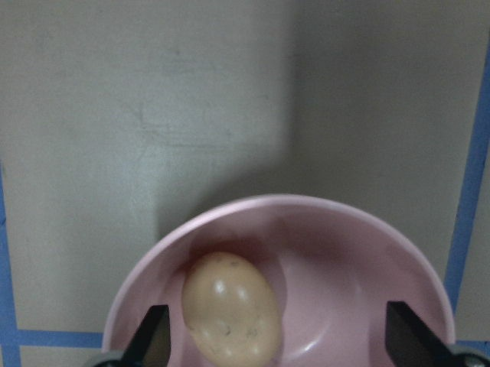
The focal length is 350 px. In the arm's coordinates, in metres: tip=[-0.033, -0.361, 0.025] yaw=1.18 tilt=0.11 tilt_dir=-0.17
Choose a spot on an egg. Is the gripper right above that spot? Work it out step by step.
Egg: pixel (230, 309)
Spot straight below the gripper: (274, 311)
Offset right in the picture ~ -0.019 m
Offset up in the picture ~ 0.006 m
Picture right, in the arm's axes = (cos(yaw), sin(yaw)) = (cos(1.18), sin(1.18)) = (0.381, 0.925)
Picture up, in the arm's axes = (-sin(yaw), cos(yaw)) = (-0.925, 0.381)
Move = offset right * picture right + offset up * picture up = -0.019 * (0.381, 0.925) + 0.006 * (-0.925, 0.381) = (-0.013, -0.015) m
Goal = tip + move = (-0.033, -0.361) + (-0.013, -0.015) = (-0.046, -0.376) m
Length of the move = sqrt((-0.013)**2 + (-0.015)**2) = 0.01985 m
Lined up (within 0.02 m)? 0.01985 < 0.02, so yes
